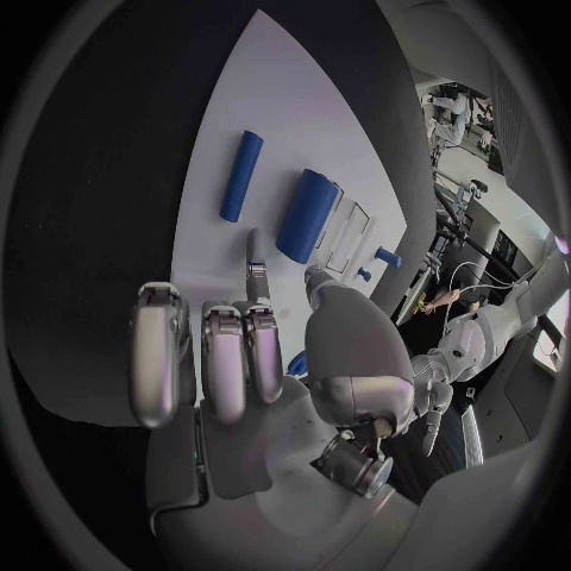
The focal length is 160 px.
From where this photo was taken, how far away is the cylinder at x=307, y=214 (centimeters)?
about 11.9 centimeters
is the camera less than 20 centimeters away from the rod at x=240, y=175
yes
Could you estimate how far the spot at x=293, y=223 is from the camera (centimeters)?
about 12.4 centimeters
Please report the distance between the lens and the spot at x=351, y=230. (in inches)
about 6.5 inches
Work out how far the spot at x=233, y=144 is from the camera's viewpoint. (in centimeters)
about 9.1 centimeters
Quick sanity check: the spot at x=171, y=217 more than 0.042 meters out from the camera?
yes
